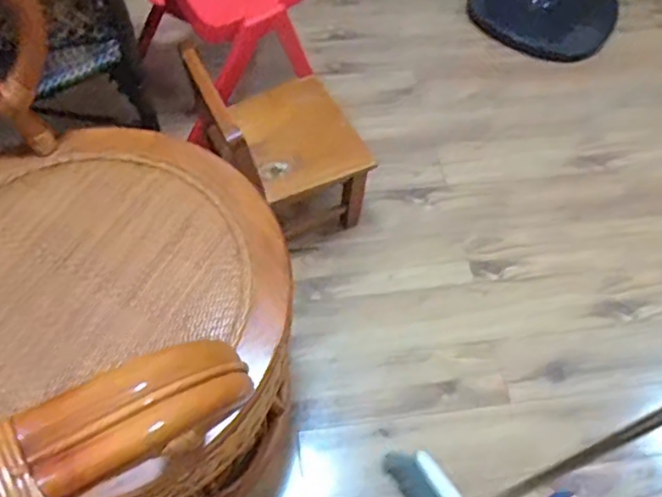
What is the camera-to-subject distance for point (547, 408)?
3.720ft

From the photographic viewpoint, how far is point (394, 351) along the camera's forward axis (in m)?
1.17

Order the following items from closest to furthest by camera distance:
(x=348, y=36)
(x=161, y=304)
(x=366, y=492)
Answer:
(x=161, y=304)
(x=366, y=492)
(x=348, y=36)

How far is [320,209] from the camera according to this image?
129.8cm

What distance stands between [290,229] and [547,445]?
0.64 meters

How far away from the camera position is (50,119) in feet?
3.72

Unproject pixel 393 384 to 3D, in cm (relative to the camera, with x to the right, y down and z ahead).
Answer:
(11.6, 25.2, 113.6)

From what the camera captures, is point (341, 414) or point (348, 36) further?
point (348, 36)

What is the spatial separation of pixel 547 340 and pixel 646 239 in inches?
13.52

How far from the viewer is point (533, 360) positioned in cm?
117.4

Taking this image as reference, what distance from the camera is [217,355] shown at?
45.1 centimetres

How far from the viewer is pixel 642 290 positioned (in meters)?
1.26

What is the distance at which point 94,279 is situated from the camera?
0.74 metres

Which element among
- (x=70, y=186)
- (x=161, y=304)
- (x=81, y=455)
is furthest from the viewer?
(x=70, y=186)

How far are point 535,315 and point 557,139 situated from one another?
472mm

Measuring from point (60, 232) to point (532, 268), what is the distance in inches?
35.69

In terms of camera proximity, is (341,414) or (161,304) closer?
(161,304)

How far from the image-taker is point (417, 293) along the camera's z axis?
123.9cm

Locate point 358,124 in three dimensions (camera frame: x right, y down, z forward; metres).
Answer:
(0.063, -0.287, 1.416)

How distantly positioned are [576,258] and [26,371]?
105.3 cm

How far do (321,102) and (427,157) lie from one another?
1.087ft

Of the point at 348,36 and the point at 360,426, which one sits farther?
the point at 348,36

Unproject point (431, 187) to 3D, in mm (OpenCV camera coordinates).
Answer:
(223, -134, 1355)
